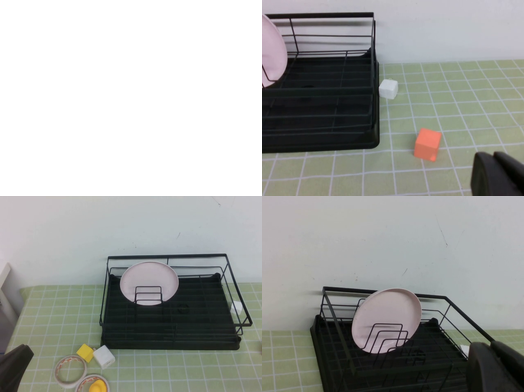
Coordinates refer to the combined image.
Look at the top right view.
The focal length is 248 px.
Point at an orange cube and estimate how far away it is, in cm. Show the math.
Location: (427, 144)
Endpoints: (423, 159), (431, 130)
Apparent size = sqrt((431 - 423)^2 + (159 - 130)^2) = 30 px
True size: about 4.8 cm
Depth = focal length * true size / apparent size = 248 * 4.8 / 30 = 39.7 cm
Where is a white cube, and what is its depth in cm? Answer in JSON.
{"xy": [388, 88], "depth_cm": 50.6}
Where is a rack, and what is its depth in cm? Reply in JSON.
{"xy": [323, 15], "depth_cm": 56.0}
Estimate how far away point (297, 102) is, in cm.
47.6
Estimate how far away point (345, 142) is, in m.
0.409
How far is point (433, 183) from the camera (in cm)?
37.1
